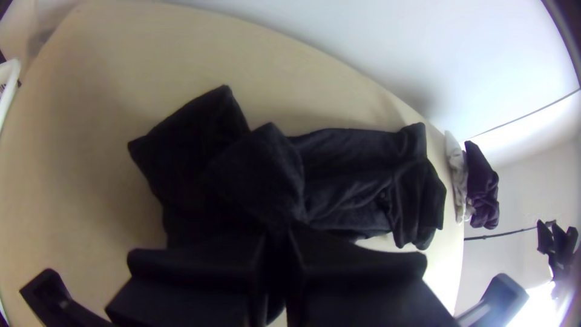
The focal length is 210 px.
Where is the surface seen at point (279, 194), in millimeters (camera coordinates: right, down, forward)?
(2, 13, 101)

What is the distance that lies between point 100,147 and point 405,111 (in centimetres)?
59.2

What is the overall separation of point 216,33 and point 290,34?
0.241 meters

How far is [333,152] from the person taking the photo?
274 mm

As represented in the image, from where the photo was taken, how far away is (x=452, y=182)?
1.688 ft

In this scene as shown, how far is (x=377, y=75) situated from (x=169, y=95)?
1.855ft

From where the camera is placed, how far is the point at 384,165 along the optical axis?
1.018 feet

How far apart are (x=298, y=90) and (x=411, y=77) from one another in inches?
18.41

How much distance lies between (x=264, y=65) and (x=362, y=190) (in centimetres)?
22.2

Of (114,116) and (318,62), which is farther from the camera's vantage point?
(318,62)

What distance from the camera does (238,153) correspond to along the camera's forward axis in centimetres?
10.6

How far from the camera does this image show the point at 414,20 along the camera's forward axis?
0.308 meters

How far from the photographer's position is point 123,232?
0.158 meters

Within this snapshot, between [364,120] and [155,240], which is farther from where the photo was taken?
[364,120]

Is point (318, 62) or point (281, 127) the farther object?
point (318, 62)

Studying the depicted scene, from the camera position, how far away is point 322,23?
1.261 ft

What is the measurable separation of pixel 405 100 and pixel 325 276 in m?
0.774

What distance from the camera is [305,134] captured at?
262mm

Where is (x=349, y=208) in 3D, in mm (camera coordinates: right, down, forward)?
(94, 51, 250)

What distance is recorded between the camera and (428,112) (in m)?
0.649

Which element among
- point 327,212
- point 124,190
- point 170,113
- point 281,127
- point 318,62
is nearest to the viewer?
point 124,190

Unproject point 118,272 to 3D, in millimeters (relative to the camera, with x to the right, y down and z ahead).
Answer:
(-157, 104, 144)

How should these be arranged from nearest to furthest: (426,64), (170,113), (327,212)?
(170,113) < (327,212) < (426,64)
